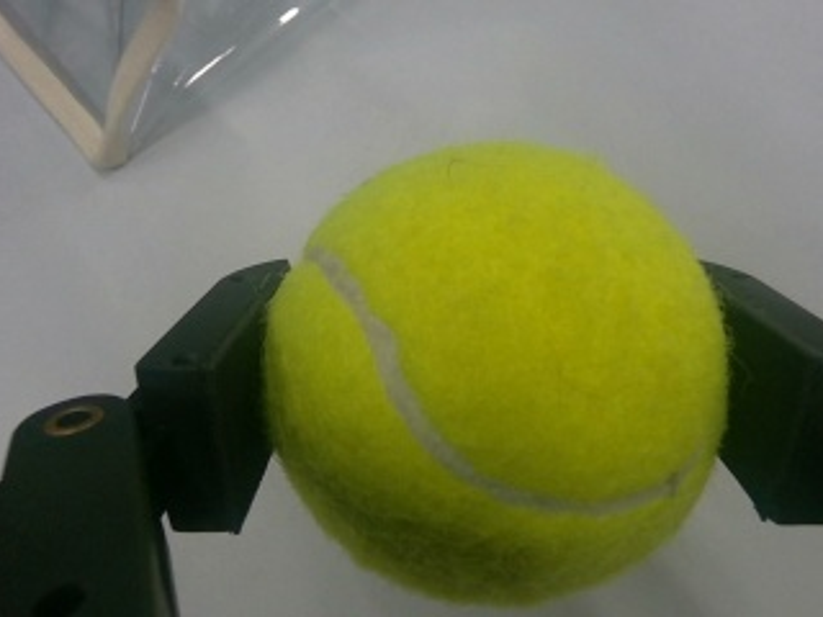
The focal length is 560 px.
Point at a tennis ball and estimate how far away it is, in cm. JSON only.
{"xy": [497, 343], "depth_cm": 6.5}
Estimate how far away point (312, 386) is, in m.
0.072
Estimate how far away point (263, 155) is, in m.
0.195
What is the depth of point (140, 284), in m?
0.184
